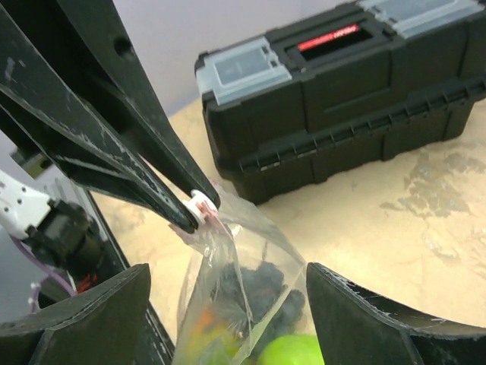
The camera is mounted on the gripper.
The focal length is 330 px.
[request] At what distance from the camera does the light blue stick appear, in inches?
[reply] No light blue stick in view, so I can't say.
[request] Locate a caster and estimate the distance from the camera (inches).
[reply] No caster in view, so I can't say.
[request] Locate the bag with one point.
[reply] (245,266)
